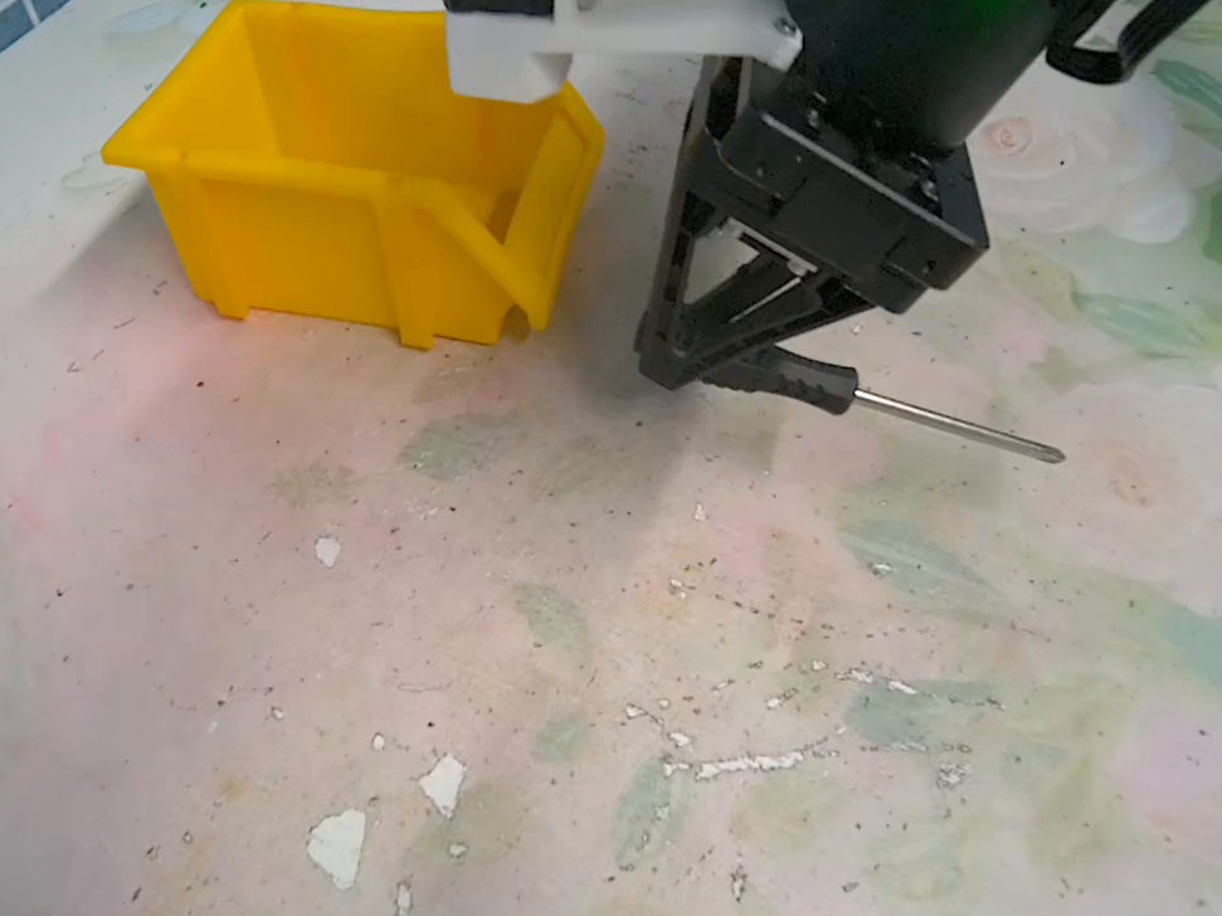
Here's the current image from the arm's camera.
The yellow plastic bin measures 12.8cm across.
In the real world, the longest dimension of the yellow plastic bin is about 18.9cm.
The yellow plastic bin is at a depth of 30.2cm.
